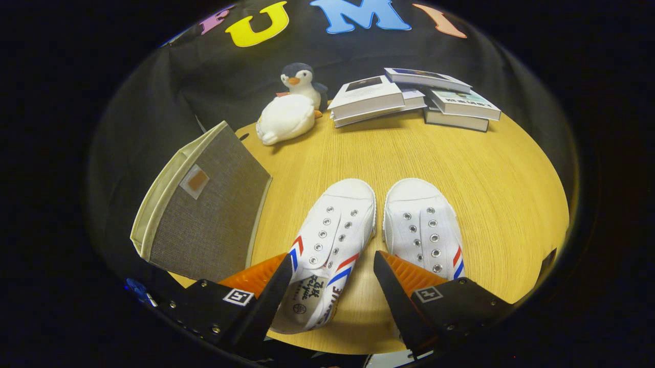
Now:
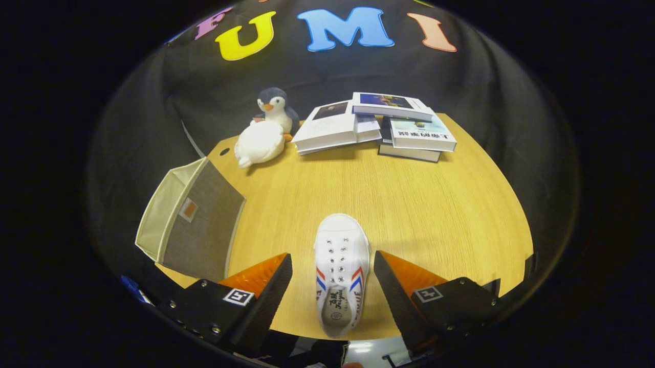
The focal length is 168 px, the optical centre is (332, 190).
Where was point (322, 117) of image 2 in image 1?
[356, 88]
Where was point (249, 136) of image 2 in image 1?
[274, 110]
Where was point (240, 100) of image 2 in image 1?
[258, 86]
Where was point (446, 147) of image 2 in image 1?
[493, 116]
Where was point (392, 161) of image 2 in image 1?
[443, 129]
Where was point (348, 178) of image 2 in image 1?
[402, 145]
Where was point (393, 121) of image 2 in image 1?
[434, 91]
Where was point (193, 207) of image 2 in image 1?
[202, 178]
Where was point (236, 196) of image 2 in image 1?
[261, 171]
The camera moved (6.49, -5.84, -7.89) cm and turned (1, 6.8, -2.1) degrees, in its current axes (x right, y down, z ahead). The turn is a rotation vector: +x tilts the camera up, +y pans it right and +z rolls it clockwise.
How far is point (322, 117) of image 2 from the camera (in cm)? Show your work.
In image 1: (356, 88)
Lens distortion: too large to triangulate
Estimated depth ≈ 47.6 cm
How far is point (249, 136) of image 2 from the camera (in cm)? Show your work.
In image 1: (274, 110)
Lens distortion: too large to triangulate
Estimated depth ≈ 44.1 cm
